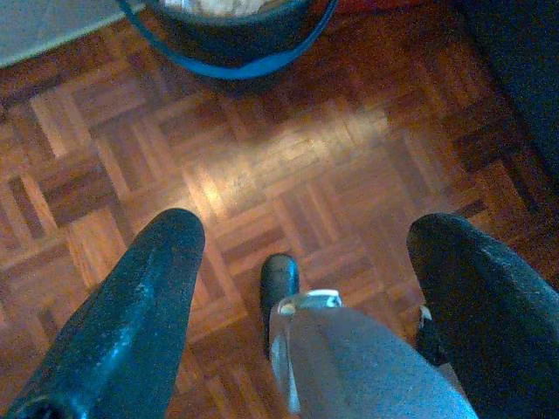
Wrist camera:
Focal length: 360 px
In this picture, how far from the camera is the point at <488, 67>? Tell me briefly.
Looks like 66.3 centimetres.
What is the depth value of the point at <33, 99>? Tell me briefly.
65.6 centimetres from the camera.
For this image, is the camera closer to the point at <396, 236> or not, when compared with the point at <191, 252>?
No
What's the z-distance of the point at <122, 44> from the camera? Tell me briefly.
Estimated at 65.4 centimetres.
